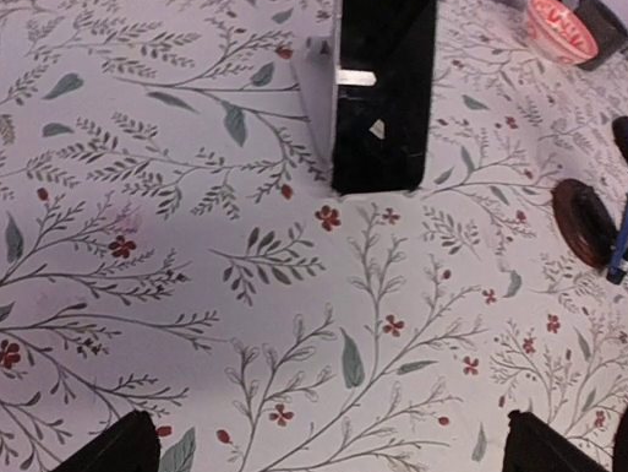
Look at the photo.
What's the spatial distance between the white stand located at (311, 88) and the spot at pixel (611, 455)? About 39.3 centimeters apart.
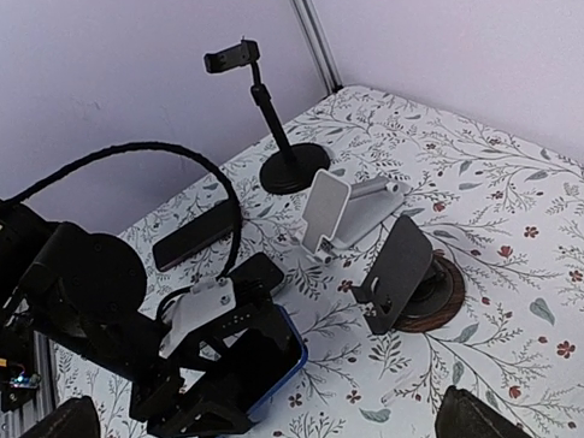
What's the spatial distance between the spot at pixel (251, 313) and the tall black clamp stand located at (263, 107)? About 34.6 centimeters apart.
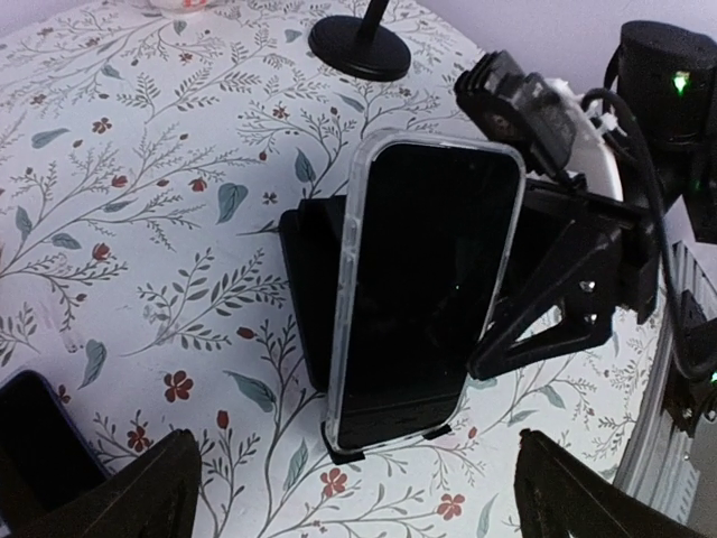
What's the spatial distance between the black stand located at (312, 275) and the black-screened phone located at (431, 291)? About 9.0 centimeters apart.
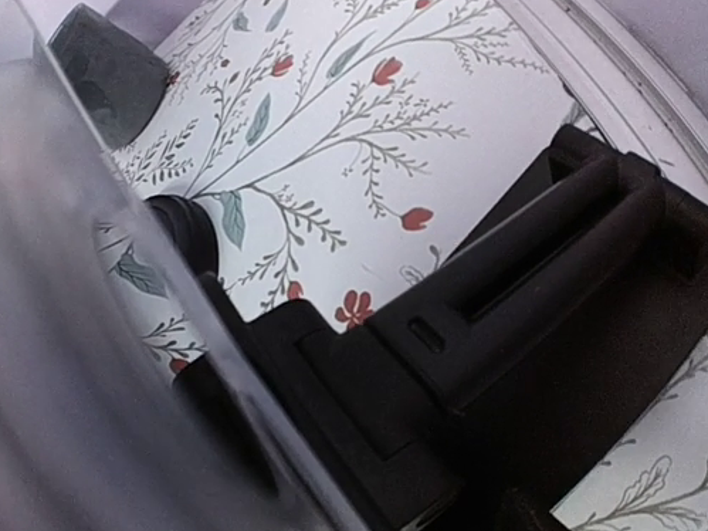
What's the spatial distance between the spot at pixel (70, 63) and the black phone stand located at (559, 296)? About 31.5 centimeters apart.
